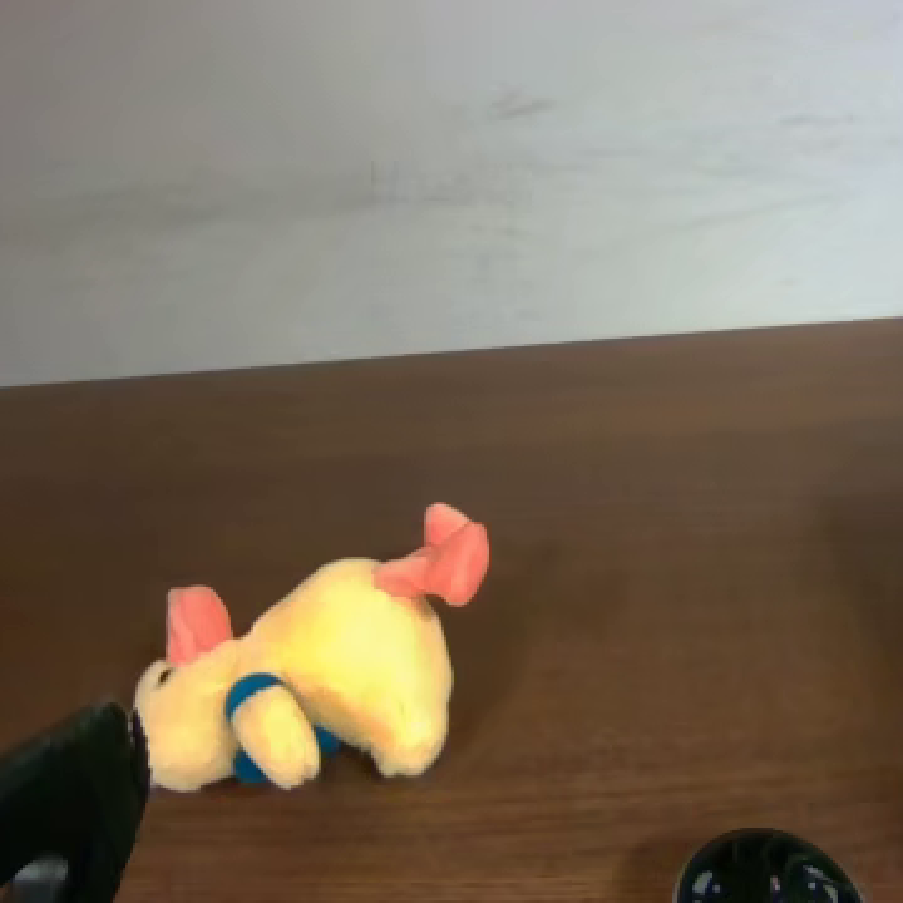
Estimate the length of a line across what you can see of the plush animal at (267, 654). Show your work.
True span ≈ 11.6 cm
Opposite edges: (150, 667), (442, 637)
Span in pixels = √((442 - 150)² + (667 - 637)²) = 294 px
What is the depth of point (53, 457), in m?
0.545
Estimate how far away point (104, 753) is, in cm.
8.8
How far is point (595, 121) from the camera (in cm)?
54.3
